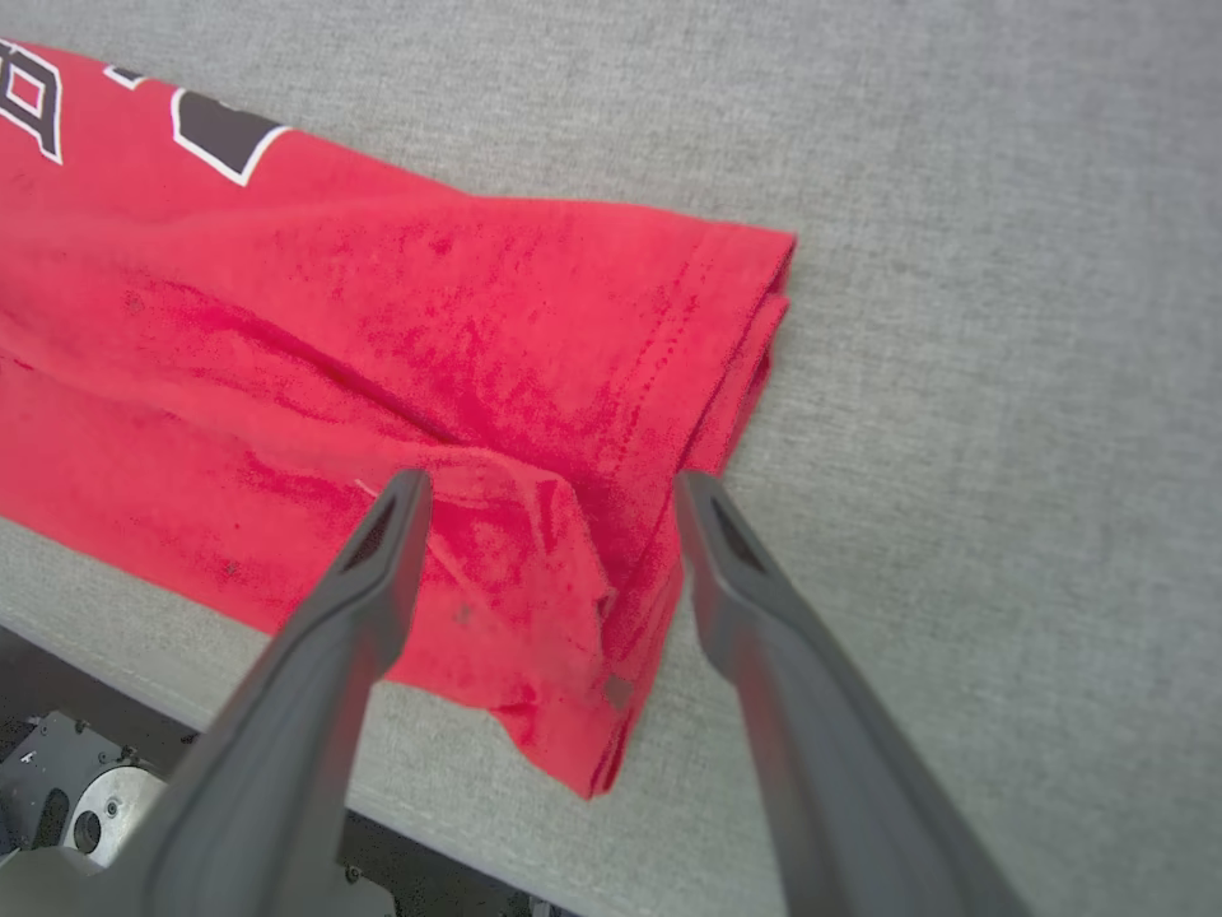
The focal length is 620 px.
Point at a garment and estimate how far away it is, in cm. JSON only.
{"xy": [120, 303], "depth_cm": 18.0}
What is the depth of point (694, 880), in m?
0.145
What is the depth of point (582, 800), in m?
0.152
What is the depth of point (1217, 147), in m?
0.129
